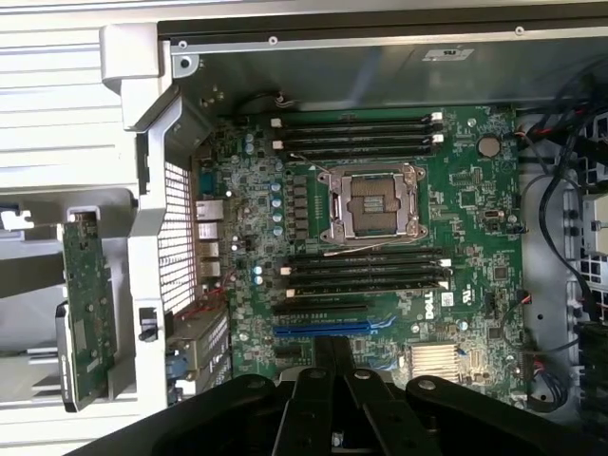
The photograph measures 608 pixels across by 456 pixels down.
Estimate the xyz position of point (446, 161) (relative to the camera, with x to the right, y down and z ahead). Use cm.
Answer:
(13.4, -6.6, 35.5)

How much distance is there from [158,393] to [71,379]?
144mm

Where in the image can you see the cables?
(543, 211)

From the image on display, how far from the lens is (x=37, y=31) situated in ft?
1.22

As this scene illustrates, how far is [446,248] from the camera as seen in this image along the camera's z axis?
35.8cm

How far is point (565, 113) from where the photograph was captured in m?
0.35

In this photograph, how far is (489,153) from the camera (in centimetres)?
35.2

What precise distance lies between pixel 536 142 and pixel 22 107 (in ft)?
1.67

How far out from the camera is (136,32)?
0.20 meters

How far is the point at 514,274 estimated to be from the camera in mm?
360

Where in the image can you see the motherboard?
[475,209]

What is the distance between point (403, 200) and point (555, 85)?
0.15 meters

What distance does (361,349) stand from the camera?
0.36 meters

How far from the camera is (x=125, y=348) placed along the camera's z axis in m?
0.37

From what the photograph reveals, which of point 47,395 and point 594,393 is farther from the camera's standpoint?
point 47,395

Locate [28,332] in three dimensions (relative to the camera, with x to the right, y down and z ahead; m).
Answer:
(-0.276, 0.101, 0.371)

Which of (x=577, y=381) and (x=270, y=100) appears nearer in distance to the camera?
(x=270, y=100)

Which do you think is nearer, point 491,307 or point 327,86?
point 327,86

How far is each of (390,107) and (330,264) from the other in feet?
0.52
